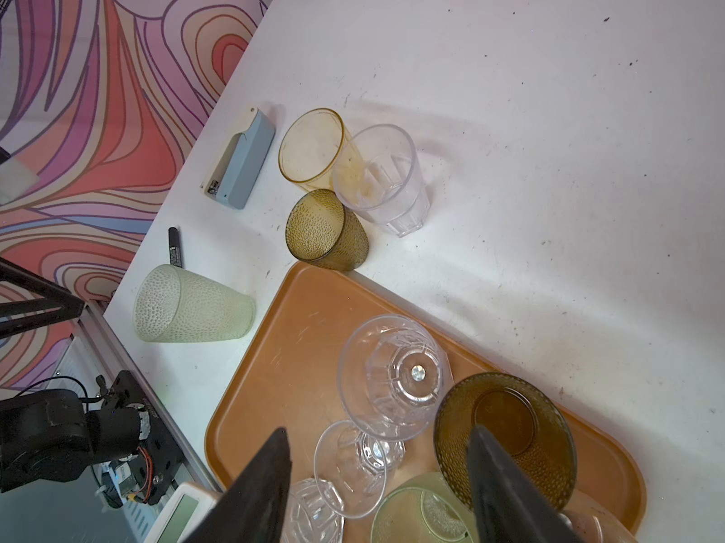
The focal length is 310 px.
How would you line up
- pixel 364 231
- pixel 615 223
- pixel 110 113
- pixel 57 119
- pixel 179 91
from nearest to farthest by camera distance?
pixel 615 223, pixel 364 231, pixel 57 119, pixel 110 113, pixel 179 91

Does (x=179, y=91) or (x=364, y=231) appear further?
(x=179, y=91)

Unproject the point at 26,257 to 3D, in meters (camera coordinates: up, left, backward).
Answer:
(0.023, 0.570, -0.537)

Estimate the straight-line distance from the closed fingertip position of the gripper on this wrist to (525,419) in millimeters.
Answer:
211

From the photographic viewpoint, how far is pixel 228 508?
0.067 m

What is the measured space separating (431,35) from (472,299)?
0.339 m

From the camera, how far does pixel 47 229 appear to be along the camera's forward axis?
21.31 inches

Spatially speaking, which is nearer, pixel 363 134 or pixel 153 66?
pixel 363 134

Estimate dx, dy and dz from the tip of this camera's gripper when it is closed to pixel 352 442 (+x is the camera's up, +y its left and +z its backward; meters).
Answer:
(-0.112, 0.012, -0.214)

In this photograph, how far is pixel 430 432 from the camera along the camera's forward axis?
0.916 ft

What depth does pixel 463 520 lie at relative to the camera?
0.612 feet

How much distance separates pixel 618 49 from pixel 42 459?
71.2 cm

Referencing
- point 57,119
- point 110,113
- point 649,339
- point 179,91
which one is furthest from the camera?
point 179,91

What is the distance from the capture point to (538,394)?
0.174m

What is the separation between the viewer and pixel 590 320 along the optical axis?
248 mm

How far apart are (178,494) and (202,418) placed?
8.5 cm

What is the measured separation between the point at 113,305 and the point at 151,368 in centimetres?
17.9

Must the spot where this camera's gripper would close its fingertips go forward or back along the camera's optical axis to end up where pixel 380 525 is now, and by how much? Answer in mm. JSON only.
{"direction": "forward", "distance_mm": 119}

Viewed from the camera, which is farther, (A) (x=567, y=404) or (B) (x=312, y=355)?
(B) (x=312, y=355)

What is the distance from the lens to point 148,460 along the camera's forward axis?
1.377 ft

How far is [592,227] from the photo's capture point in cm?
26.4

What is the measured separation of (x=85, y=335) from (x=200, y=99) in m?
0.481

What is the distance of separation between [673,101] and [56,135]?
806mm

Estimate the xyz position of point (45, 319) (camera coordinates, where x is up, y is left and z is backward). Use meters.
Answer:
(-0.039, 0.271, -0.270)

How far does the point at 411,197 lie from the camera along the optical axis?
0.280 meters

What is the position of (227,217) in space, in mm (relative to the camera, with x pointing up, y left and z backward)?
(81, 216, -496)

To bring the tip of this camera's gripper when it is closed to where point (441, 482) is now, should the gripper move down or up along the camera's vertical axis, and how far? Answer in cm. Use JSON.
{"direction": "down", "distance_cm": 8.5}
